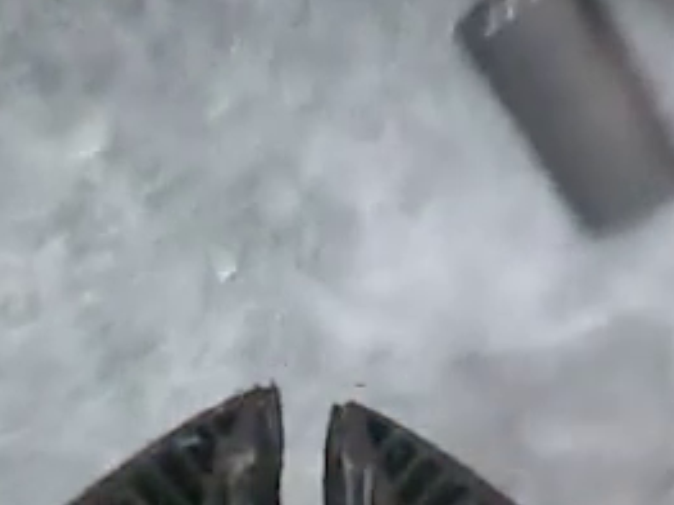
[request] Give me the range from the camera to the spot at pixel 349,208.
(A) 76 mm
(B) 114 mm
(C) 50 mm
(D) 173 mm
[reply] D
[request] Work out how far the spot at pixel 331,6 is from the camera's viewpoint.
(A) 165 mm
(B) 77 mm
[reply] A
[request] I want to know how far the spot at pixel 198,357 is from the camera.
(A) 177 mm
(B) 384 mm
(C) 831 mm
[reply] A
[request] camera to the spot at pixel 565,288 distance pls
(A) 371 mm
(B) 85 mm
(C) 41 mm
(D) 177 mm
[reply] D
[request] In this picture, how far from the camera is the spot at pixel 90,421?
(A) 269 mm
(B) 120 mm
(C) 80 mm
(D) 179 mm
[reply] D
